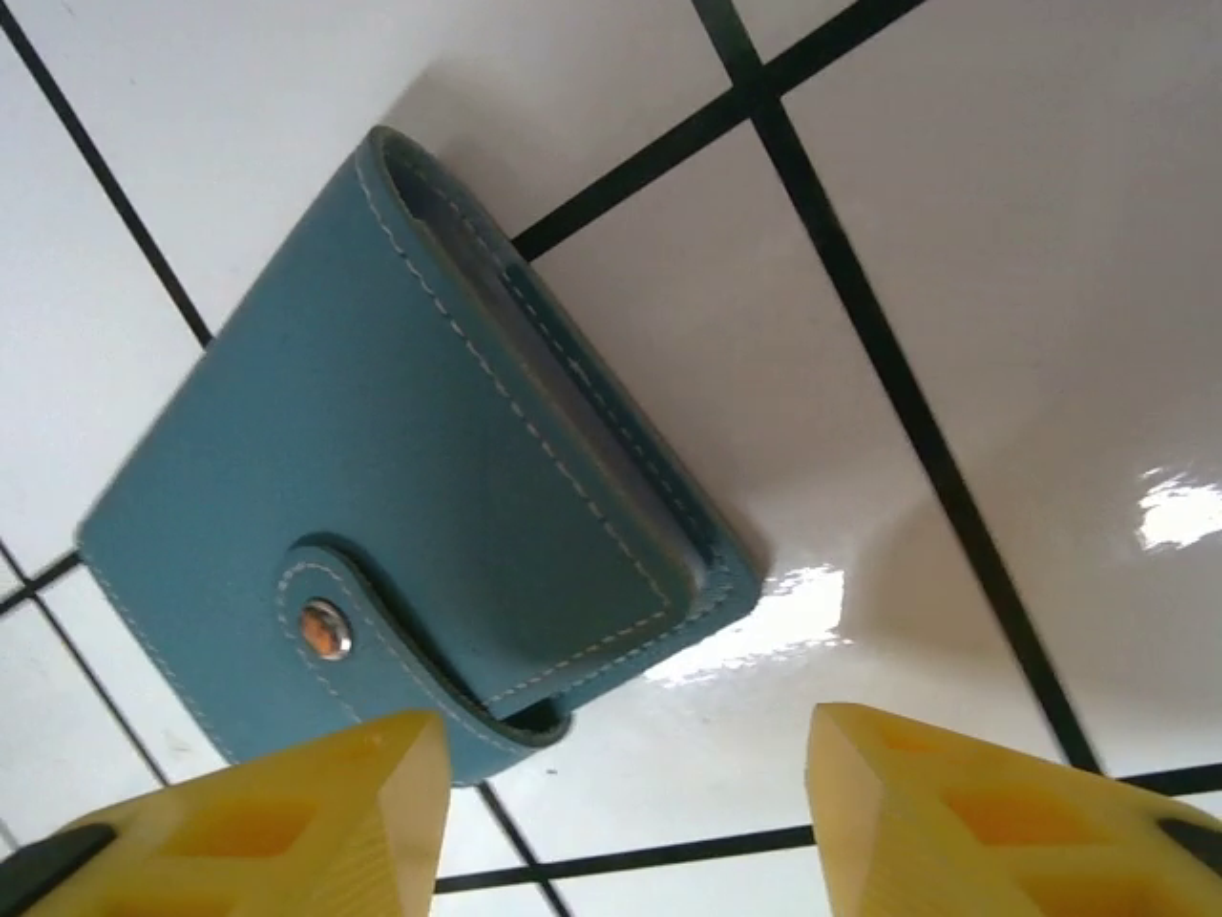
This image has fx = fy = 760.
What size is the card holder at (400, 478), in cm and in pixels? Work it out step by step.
True size ≈ 8.0 cm
Edges: (227, 319), (556, 741)
Size in the image = √((556 − 227)² + (741 − 319)²) = 535 px
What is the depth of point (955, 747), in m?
0.076
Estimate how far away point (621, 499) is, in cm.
9.1
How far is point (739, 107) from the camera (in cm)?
8.7
